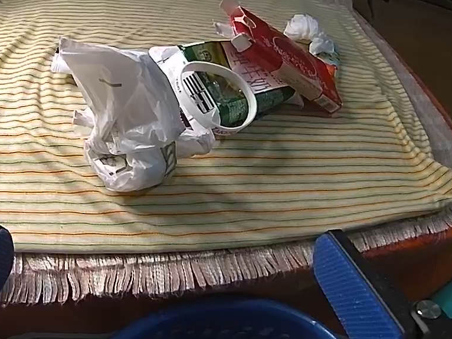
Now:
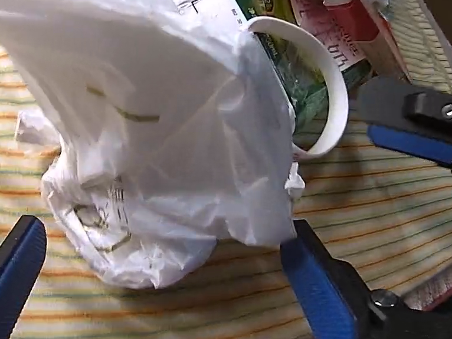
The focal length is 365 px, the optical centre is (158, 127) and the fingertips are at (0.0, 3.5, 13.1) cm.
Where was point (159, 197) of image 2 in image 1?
[130, 130]
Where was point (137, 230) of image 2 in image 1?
[124, 151]
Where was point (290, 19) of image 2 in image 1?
[222, 64]
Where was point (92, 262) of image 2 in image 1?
[105, 179]
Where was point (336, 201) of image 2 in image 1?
[266, 171]
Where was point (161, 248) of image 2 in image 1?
[135, 159]
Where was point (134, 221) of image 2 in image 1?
[122, 146]
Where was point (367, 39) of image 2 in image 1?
[277, 70]
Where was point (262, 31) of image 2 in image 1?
[199, 70]
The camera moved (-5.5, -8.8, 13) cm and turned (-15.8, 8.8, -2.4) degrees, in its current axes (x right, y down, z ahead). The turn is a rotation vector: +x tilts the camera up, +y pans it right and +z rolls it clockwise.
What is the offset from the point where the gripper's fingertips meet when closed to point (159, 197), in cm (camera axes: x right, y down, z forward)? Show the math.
Same point in image 1: (130, 130)
Lens distortion: small
Without the rotation = (130, 130) rotated by (15.8, -8.8, 2.4) degrees = (72, 23)
Disparity in y = 23 − 197 = -174 px
Pixels from centre = 23 − 127 = -104 px
Depth = (focal length × move down − pixels from centre × move ahead) / disparity = (365 × (-8.8) − (-104) × 13) / (-174) = (-3212 − (-1352)) / (-174) = -1860 / (-174) = 10.7 cm
Right of the camera = (x − centre x) × depth / focal length = (159 − 158) × 10.7 / 365 = 0.0 cm
Down from the camera = (y − centre y) × depth / focal length = (197 − 127) × 10.7 / 365 = 2.1 cm
From the fingertips = (right, down, depth) − fingertips = (0.0, 2.1, 10.7) − (0.0, 3.5, 13.1) = (0.0, -1.4, -2.4) cm
Between the fingers? no
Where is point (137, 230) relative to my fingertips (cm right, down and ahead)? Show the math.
Same point in image 1: (124, 151)
Lens distortion: small
Without the rotation = (124, 151) rotated by (15.8, -8.8, 2.4) degrees = (66, 45)
Disparity in y = 45 − 230 = -185 px
Pixels from centre = 45 − 127 = -82 px
Depth = (focal length × move down − pixels from centre × move ahead) / disparity = (365 × (-8.8) − (-82) × 13) / (-185) = (-3212 − (-1066)) / (-185) = -2146 / (-185) = 11.6 cm
Right of the camera = (x − centre x) × depth / focal length = (137 − 158) × 11.6 / 365 = -0.7 cm
Down from the camera = (y − centre y) × depth / focal length = (230 − 127) × 11.6 / 365 = 3.3 cm
From the fingertips = (right, down, depth) − fingertips = (-0.7, 3.3, 11.6) − (0.0, 3.5, 13.1) = (-0.7, -0.2, -1.5) cm
Between the fingers? yes
